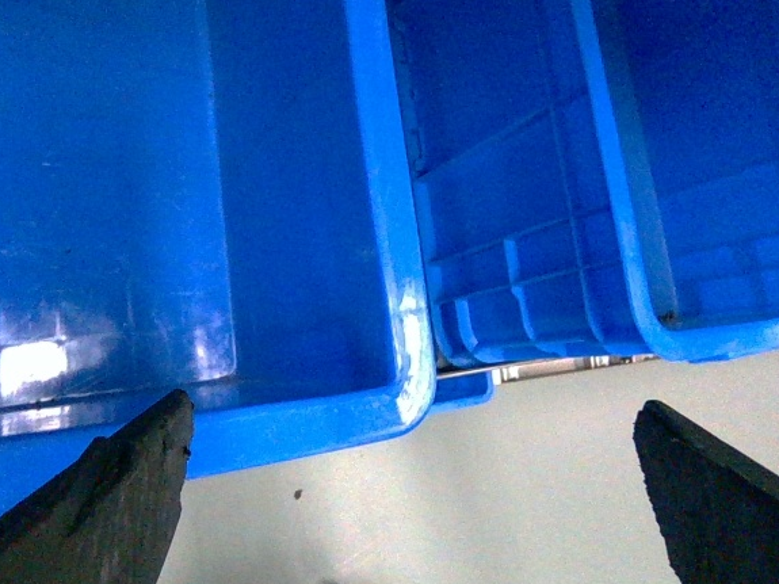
1. How far is the blue crate located at <388, 300> from the end of the gripper fingers? Tell me briefly.
It measures 8.0cm.
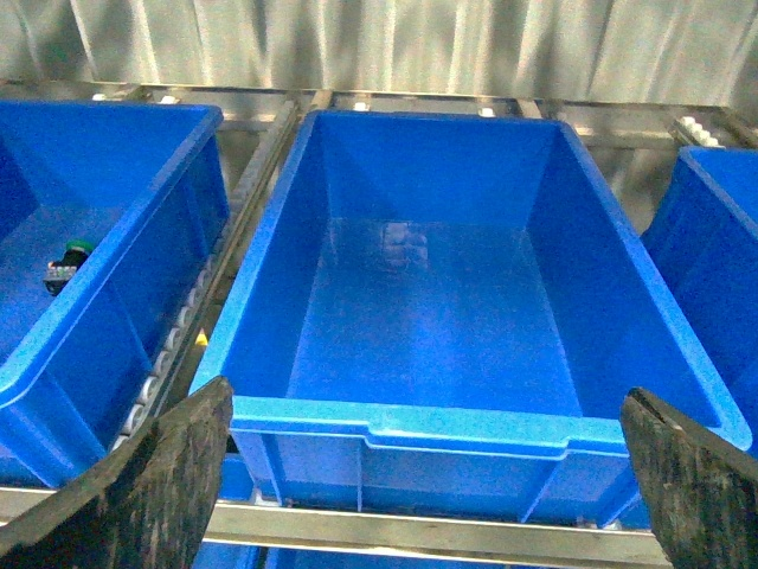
2. How far is the box located at <474, 427> from the end of the gripper fingers? Tell me briefly.
It measures 20.3cm.
